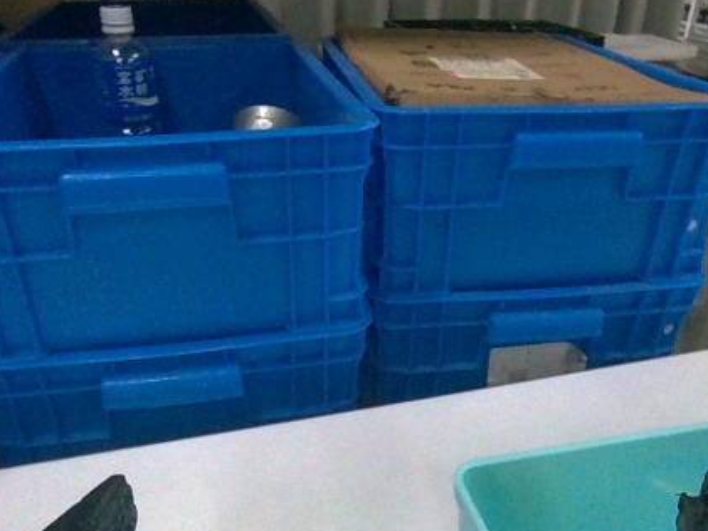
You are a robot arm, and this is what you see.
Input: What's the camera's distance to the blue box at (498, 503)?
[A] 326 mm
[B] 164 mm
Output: [A] 326 mm
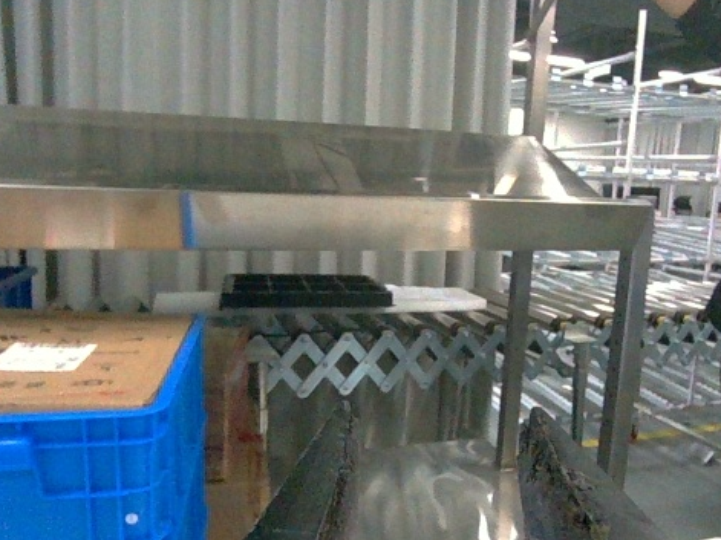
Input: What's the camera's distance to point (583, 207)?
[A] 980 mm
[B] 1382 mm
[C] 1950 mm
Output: [A] 980 mm
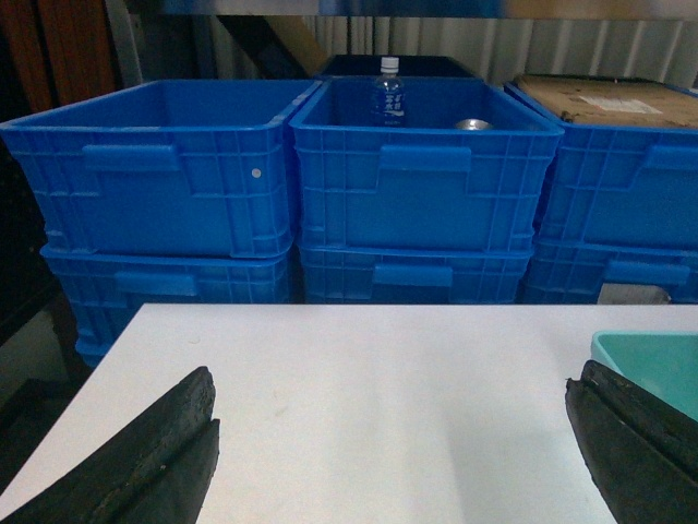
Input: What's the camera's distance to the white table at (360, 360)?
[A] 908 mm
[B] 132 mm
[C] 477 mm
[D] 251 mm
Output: [C] 477 mm
